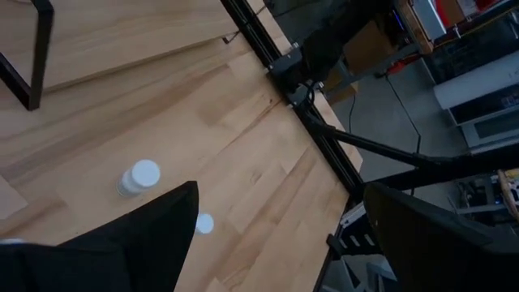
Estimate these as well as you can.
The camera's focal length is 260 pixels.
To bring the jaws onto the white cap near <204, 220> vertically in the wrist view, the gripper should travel 6 inches down.
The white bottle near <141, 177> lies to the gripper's left.
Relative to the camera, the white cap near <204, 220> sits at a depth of 14 inches.
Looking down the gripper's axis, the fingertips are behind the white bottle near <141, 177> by 7 inches.
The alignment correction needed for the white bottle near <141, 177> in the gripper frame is 6 inches left and 3 inches down.
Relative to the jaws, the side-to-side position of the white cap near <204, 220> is 3 inches left.
